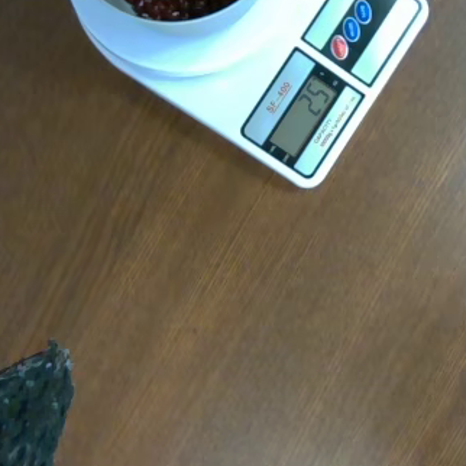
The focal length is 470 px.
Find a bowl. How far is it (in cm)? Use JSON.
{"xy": [183, 28], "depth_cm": 25.2}
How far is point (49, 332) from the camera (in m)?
0.32
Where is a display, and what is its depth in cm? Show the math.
Location: (317, 94)
Endpoints: (282, 150), (324, 82)
Size in pixels = sqrt((324 - 282)**2 + (150 - 82)**2) = 80 px
Actual size ~ 5.3 cm
Depth = focal length * actual size / size in pixels = 470 * 5.3 / 80 = 31.1 cm
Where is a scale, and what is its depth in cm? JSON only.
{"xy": [275, 78], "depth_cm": 30.4}
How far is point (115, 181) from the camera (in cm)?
32.1
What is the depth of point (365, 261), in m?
0.32
